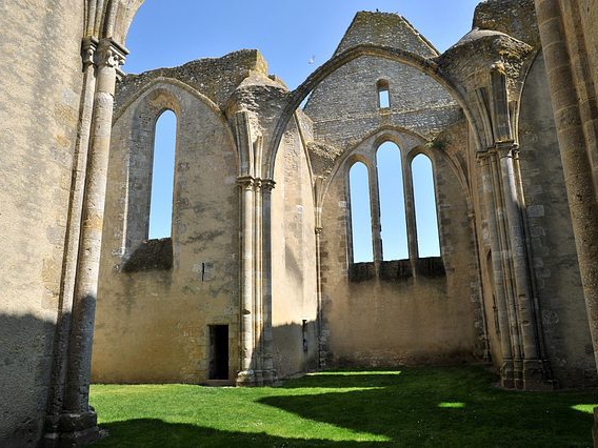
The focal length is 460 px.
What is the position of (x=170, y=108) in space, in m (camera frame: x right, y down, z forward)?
(-3.47, -3.10, 12.42)

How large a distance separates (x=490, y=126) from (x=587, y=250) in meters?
5.64

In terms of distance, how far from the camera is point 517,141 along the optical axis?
27.6 ft

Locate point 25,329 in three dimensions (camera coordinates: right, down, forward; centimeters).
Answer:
(-254, 99, 432)

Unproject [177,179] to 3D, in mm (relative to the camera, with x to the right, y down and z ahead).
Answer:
(-3005, -1107, 11417)

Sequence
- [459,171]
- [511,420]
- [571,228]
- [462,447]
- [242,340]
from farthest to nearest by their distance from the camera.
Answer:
[459,171] > [242,340] > [571,228] > [511,420] > [462,447]

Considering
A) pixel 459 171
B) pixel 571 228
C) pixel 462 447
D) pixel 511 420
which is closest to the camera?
pixel 462 447

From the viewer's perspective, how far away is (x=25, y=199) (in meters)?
4.50

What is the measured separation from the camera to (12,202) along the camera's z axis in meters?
4.36

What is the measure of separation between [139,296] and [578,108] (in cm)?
966

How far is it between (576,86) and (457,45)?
6.36 metres

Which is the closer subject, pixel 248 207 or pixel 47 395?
pixel 47 395

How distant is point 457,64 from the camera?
31.4 feet

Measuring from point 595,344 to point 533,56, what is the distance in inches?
276

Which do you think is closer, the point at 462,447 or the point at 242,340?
the point at 462,447

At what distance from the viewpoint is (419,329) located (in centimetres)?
1310

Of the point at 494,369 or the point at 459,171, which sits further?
the point at 459,171

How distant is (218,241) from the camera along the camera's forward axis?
418 inches

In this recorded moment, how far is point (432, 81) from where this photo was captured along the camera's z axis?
1496 cm

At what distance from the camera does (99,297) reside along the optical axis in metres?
11.1

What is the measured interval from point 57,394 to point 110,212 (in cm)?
770

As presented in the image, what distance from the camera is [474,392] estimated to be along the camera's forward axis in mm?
7277

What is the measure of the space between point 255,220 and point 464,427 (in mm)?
6515
